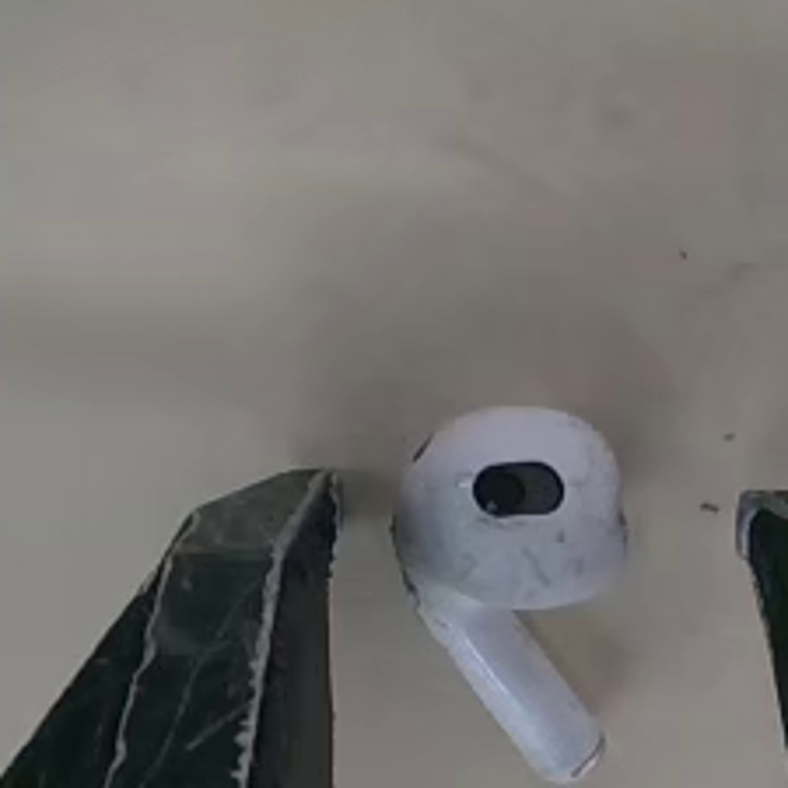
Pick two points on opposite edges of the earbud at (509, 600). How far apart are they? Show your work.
Real span ~ 2.5 cm
Edges: (509, 408), (509, 737)
Span in the image = 737 - 408 = 329 px
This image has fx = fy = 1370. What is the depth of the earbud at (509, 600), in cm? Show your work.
Distance from the camera = focal length * real span / span in the image = 1370 * 2.5 / 329 = 10.4 cm
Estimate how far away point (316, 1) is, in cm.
9.4
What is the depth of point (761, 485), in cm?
10.4
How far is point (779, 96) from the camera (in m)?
0.099
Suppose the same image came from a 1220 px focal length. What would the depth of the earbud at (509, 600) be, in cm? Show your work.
Distance from the camera = focal length * real span / span in the image = 1220 * 2.5 / 329 = 9.3 cm
